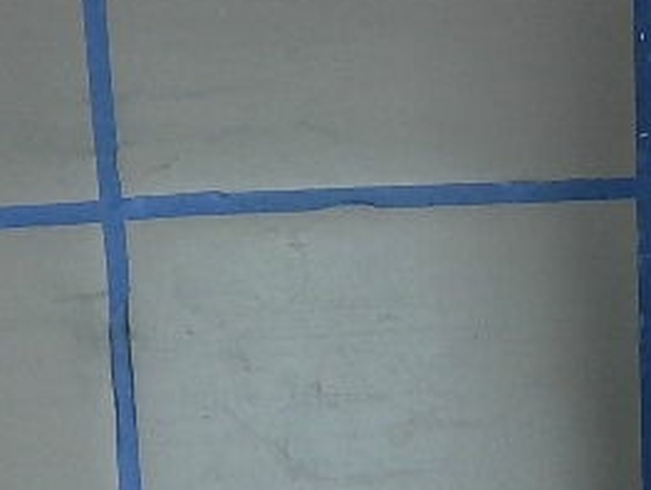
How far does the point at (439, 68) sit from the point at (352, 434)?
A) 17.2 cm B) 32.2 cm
A
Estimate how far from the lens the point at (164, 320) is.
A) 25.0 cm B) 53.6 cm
B
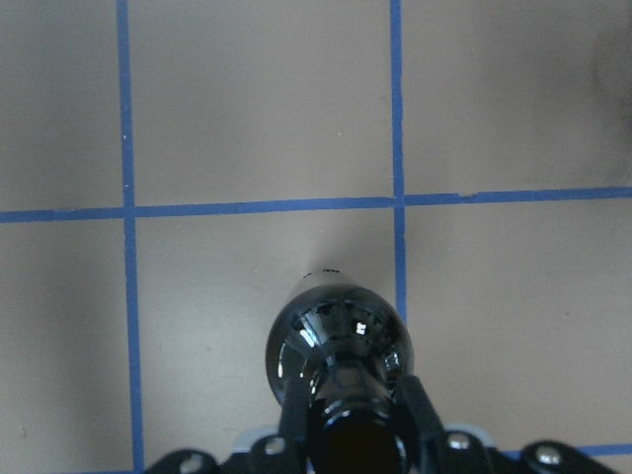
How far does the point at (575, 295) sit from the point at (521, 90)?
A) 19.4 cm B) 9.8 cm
A
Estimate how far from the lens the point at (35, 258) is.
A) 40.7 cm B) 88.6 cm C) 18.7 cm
A
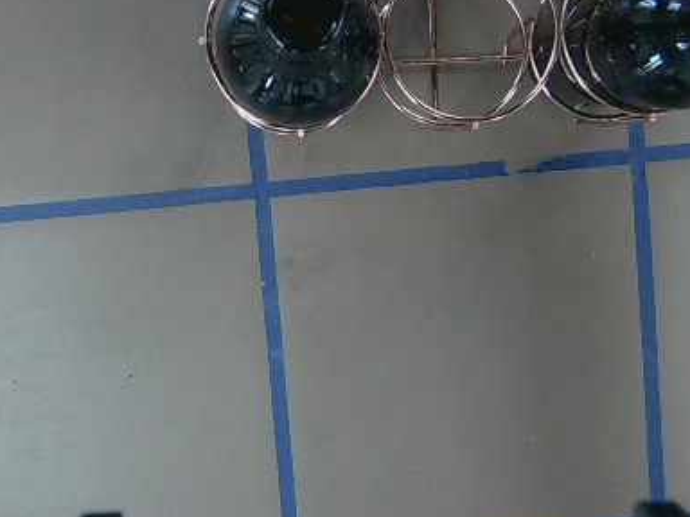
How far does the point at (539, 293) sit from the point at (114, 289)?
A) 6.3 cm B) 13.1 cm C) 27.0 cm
C
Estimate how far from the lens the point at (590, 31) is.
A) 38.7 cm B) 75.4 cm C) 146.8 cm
A
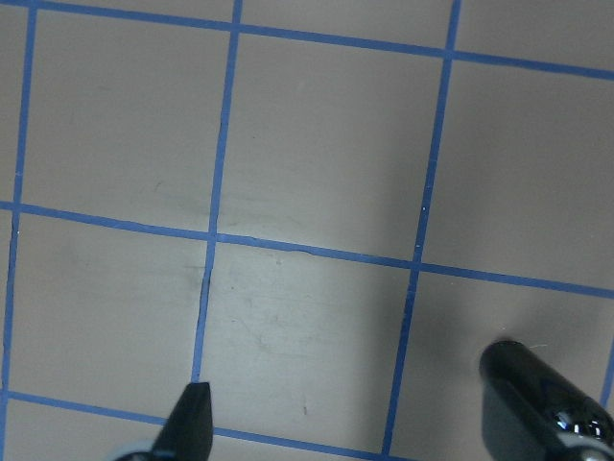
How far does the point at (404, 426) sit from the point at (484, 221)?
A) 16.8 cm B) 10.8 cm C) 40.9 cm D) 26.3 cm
D
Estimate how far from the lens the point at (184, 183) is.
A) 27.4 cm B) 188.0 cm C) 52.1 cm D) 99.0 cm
C
